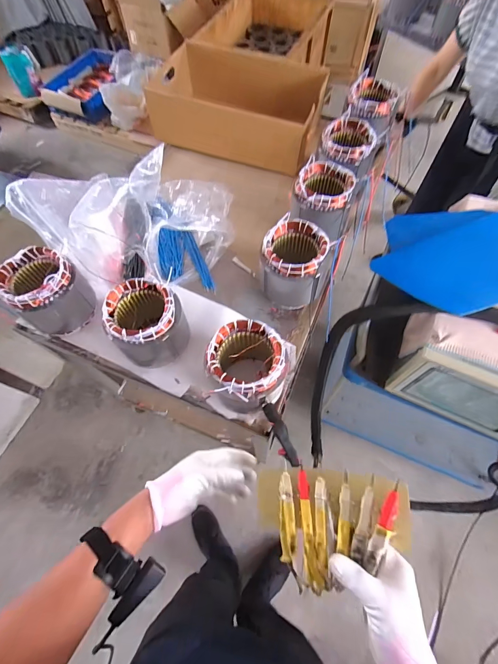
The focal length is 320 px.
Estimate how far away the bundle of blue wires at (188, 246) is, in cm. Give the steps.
Edge pixels: (160, 228), (213, 291)
Real span ≈ 22.1 cm
Span in pixels = √((213 − 160)² + (291 − 228)²) = 82 px
Distance = focal length × real span ÷ span in pixels = 320 × 22.1 ÷ 82 = 86.2 cm
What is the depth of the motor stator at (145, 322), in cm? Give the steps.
Edge pixels: (145, 278), (145, 367)
Real span ≈ 18.8 cm
Span in pixels = 367 − 278 = 89 px
Distance = focal length × real span ÷ span in pixels = 320 × 18.8 ÷ 89 = 67.6 cm
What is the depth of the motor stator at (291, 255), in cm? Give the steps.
Edge pixels: (288, 212), (288, 310)
Real span ≈ 23.0 cm
Span in pixels = 310 − 212 = 98 px
Distance = focal length × real span ÷ span in pixels = 320 × 23.0 ÷ 98 = 75.1 cm
